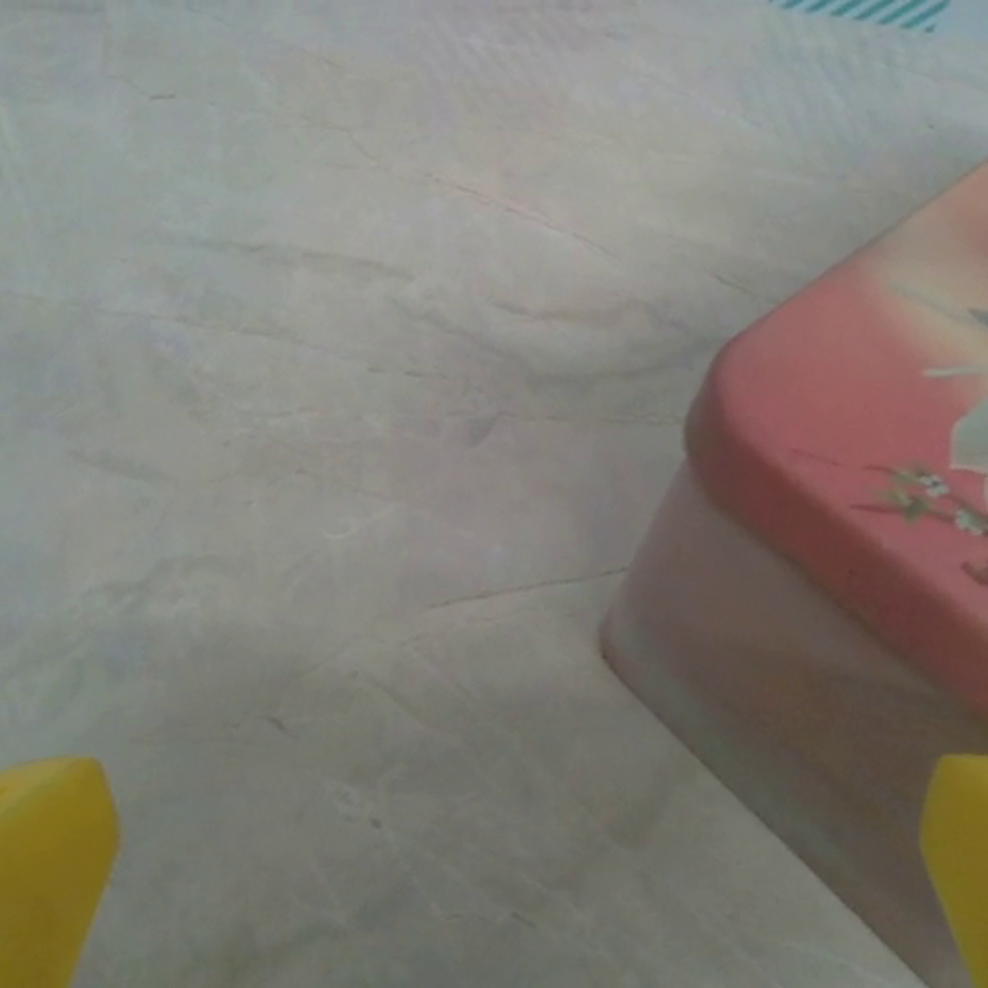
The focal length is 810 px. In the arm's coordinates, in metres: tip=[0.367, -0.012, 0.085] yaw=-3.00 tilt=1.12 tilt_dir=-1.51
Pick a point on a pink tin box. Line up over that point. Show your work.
Pink tin box: pixel (908, 556)
Where the gripper would land: (461, 916)
Offset right in the picture ≈ 0.046 m
Offset up in the picture ≈ 0.026 m
Picture right, in the arm's axes = (cos(yaw), sin(yaw)) = (cos(-3.00), sin(-3.00)) = (-0.990, -0.141)
Picture up, in the arm's axes = (-sin(yaw), cos(yaw)) = (0.141, -0.990)
Move = offset right * picture right + offset up * picture up = 0.046 * (-0.990, -0.141) + 0.026 * (0.141, -0.990) = (-0.042, -0.032) m
Goal = tip + move = (0.367, -0.012) + (-0.042, -0.032) = (0.325, -0.044) m
Distance to move = sqrt((-0.042)^2 + (-0.032)^2) = 0.053 m
Lined up already (within 0.02 m)? 0.053 >= 0.02, so no
